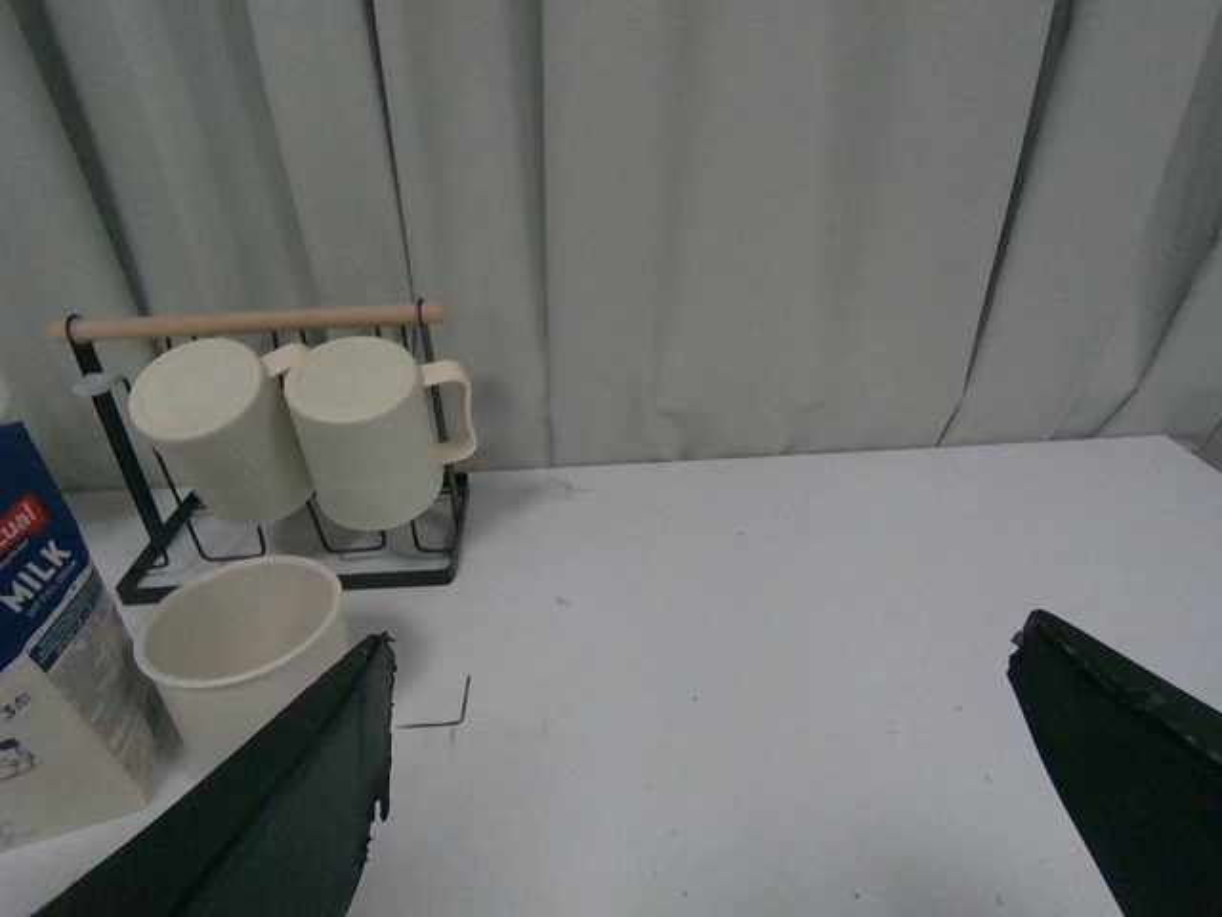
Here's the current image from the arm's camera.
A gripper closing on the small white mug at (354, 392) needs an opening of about 4.4 inches.
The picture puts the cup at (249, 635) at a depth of 16.5 inches.
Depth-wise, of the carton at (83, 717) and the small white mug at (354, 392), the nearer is the carton.
